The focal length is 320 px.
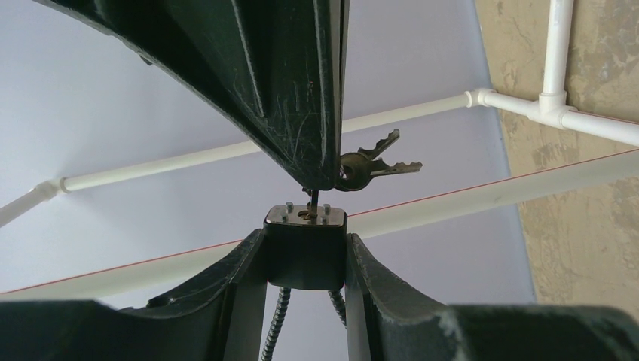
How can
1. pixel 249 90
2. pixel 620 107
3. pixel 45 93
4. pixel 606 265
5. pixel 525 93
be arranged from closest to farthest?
pixel 249 90 → pixel 620 107 → pixel 606 265 → pixel 525 93 → pixel 45 93

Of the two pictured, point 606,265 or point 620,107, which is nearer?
point 620,107

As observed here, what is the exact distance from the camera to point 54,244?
647 millimetres

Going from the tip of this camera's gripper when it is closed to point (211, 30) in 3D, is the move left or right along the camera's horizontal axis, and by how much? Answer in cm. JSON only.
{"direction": "left", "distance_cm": 2.5}

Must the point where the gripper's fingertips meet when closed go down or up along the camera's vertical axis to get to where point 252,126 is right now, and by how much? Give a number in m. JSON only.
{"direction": "up", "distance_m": 0.043}

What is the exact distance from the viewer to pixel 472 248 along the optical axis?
0.700 m

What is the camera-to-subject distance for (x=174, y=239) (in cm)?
66.2

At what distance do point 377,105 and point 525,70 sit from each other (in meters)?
0.265

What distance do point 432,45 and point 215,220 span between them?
1.896ft

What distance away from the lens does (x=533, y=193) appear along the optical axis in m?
0.300

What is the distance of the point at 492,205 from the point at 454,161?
1.356ft

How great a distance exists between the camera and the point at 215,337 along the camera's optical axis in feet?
0.218

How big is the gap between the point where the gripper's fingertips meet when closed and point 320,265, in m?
0.022

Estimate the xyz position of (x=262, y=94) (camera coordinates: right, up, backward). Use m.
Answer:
(-0.019, 0.028, -0.101)

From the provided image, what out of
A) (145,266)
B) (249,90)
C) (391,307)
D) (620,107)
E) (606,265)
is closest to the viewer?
(391,307)

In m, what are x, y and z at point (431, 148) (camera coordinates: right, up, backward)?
(0.226, 0.074, -0.684)

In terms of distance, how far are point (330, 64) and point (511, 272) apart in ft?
2.551

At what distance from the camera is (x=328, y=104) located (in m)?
0.099

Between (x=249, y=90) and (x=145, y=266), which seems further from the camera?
(x=145, y=266)

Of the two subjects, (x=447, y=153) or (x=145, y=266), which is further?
(x=447, y=153)

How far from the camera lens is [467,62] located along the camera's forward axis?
2.217 feet

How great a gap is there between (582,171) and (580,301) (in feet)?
1.235

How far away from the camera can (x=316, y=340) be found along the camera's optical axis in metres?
0.713

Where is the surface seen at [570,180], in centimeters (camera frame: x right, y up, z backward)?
(23.2, 0.2, -30.2)

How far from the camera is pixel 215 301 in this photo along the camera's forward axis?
7.0 cm

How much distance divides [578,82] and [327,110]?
1.675 feet

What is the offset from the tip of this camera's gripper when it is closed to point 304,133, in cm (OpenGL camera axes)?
(0.1, 4.1, 4.1)
